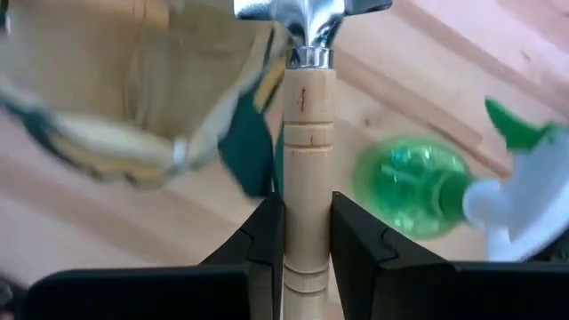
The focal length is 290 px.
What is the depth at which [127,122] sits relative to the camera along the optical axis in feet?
0.841

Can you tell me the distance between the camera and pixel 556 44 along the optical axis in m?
0.293

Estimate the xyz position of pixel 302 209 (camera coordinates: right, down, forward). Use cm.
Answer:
(0.6, 1.6, 9.4)

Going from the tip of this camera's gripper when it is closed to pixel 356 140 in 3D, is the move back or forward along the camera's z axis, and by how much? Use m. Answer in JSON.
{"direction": "forward", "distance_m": 0.167}

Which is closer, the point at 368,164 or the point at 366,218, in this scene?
the point at 366,218

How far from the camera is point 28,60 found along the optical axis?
0.247 meters

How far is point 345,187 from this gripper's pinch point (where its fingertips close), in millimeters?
175

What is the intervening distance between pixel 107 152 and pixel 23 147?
70 millimetres

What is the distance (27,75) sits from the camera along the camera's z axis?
9.75 inches

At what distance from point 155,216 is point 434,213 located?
265 millimetres

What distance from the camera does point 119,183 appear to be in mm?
259

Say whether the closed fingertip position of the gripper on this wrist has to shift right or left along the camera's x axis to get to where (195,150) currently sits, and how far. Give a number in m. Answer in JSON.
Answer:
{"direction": "left", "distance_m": 0.091}

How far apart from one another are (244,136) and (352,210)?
7.48 inches

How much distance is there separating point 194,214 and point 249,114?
0.345 ft

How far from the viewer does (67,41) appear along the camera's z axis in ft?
0.814

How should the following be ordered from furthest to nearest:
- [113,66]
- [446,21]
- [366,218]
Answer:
1. [446,21]
2. [113,66]
3. [366,218]

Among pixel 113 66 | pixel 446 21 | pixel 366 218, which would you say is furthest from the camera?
pixel 446 21

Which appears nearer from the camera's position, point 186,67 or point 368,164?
point 186,67

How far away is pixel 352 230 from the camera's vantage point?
78 mm

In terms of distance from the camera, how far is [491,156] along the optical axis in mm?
291

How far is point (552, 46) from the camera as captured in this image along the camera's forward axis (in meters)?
0.292

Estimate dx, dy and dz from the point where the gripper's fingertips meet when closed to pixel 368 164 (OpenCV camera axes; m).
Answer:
(0.071, -0.013, 0.169)

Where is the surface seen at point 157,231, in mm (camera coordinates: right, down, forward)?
(-115, 67, 263)

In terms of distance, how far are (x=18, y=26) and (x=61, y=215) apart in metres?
0.167

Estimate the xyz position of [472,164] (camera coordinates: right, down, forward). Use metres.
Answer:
(0.190, 0.005, 0.289)

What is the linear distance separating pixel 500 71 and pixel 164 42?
32.3cm

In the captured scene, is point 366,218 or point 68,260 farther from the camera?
point 68,260
